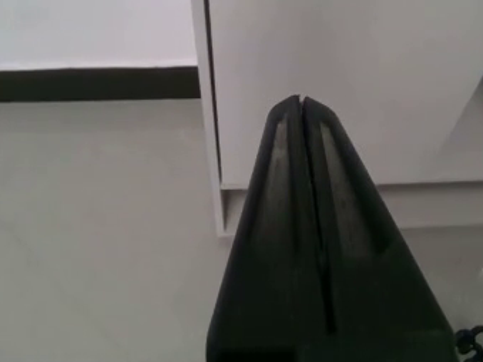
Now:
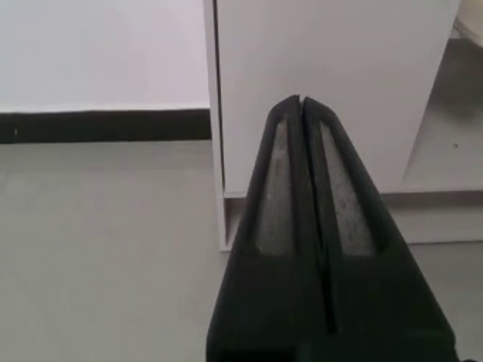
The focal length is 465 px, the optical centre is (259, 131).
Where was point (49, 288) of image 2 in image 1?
[26, 277]
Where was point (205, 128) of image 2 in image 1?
[196, 89]
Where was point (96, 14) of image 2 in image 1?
out of view
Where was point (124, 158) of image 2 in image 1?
[108, 123]
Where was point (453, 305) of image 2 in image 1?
[472, 300]
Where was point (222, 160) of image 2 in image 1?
[216, 154]
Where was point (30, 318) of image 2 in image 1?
[7, 312]
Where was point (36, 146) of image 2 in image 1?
[8, 106]
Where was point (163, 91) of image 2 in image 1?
[149, 47]
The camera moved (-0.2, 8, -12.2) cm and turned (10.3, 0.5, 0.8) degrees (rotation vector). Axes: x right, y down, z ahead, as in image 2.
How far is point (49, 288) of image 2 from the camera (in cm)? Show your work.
Match in image 1: (26, 277)
Lens distortion: small
With the camera's turn undone = (26, 277) rotated by (-10.3, -0.5, -0.8) degrees = (5, 380)
Shift in y = 380 - 288 = 92 px
Pixels from centre = 380 - 131 = 249 px
Depth = (focal length * move down - pixels from centre * move ahead) / shift = (465 * 8 - 249 * (-12.2)) / 92 = (3720 - (-3037.8)) / 92 = 6757.8 / 92 = 73.5 cm
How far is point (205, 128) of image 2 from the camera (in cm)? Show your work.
Match in image 1: (196, 89)
Lens distortion: small
With the camera's turn undone = (196, 89) rotated by (-10.3, -0.5, -0.8) degrees = (192, 174)
Shift in y = 174 - 128 = 46 px
Pixels from centre = 174 - 131 = 43 px
Depth = (focal length * move down - pixels from centre * move ahead) / shift = (465 * 8 - 43 * (-12.2)) / 46 = (3720 - (-524.6)) / 46 = 4244.6 / 46 = 92.3 cm
